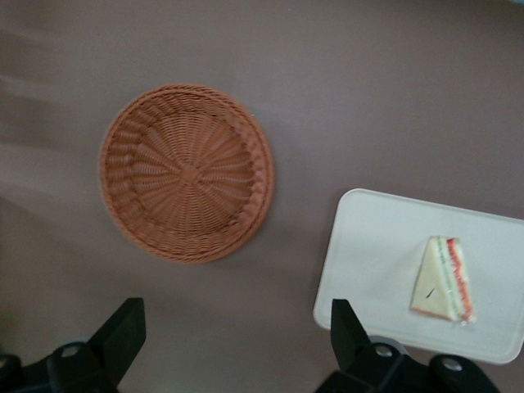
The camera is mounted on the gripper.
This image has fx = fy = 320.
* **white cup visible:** N
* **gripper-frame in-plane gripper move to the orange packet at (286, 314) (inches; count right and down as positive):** orange packet not found
